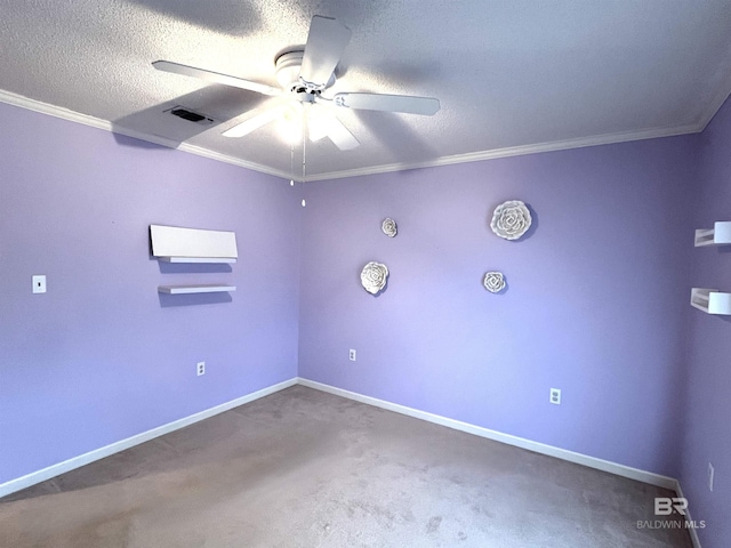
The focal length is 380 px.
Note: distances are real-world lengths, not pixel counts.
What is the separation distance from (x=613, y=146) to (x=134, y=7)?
108 inches

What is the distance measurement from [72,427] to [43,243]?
1.20 m

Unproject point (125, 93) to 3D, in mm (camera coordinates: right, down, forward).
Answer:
(-1320, -994, 2061)

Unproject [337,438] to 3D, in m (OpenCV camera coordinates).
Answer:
(-0.22, 1.30, 2.96)

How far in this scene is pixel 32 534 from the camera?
1.88 m

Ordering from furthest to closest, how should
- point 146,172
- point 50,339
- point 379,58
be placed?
point 146,172 → point 50,339 → point 379,58

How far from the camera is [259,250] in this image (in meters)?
3.70

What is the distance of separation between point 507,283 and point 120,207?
2912mm

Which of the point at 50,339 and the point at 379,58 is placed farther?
the point at 50,339

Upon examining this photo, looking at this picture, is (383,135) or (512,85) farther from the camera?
(383,135)

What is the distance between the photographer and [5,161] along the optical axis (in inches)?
84.2

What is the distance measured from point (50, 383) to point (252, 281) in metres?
1.68

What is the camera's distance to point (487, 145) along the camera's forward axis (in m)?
2.80

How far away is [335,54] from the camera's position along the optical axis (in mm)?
1309

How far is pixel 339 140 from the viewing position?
212cm

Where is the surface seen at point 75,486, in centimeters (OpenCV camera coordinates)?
(-176, 129, 228)

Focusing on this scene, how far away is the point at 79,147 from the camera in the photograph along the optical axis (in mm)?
2434

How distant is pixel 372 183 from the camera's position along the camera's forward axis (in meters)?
3.60

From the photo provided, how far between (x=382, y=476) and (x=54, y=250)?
2536mm

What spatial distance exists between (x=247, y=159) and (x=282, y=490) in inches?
105

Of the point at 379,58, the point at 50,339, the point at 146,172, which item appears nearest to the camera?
the point at 379,58

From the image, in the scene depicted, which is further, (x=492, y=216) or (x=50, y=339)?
(x=492, y=216)

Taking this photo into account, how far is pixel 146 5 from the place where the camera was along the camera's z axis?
1.33m
